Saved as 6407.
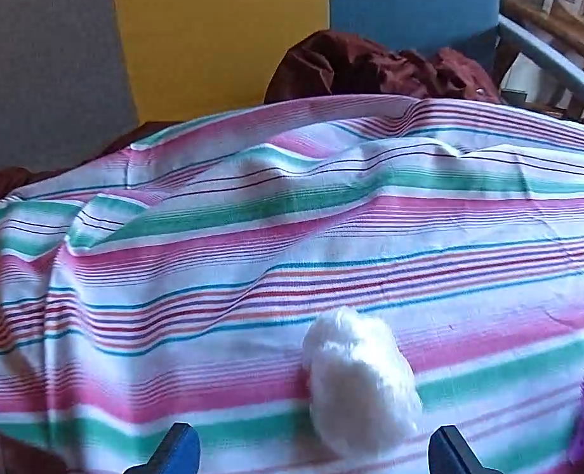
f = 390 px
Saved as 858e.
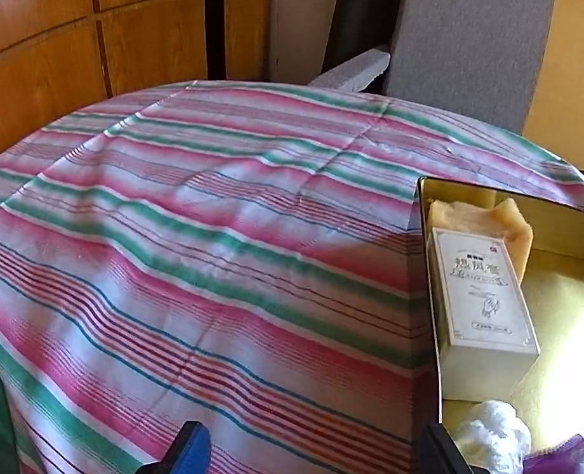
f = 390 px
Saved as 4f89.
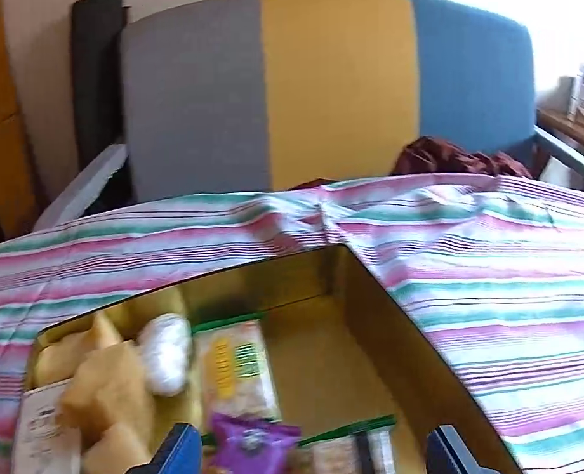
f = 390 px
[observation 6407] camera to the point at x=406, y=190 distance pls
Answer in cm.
24.0
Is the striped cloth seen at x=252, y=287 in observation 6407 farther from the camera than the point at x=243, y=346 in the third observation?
No
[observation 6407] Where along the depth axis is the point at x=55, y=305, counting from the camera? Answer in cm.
18.9
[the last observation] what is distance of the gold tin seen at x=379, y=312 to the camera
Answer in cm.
28.5
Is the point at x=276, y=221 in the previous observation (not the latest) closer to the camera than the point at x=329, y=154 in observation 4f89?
Yes
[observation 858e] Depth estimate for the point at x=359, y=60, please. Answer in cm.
84.6
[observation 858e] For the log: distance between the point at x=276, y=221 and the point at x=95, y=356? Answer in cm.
17.8
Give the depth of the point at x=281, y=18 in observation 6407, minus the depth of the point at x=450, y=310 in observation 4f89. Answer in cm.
31.9
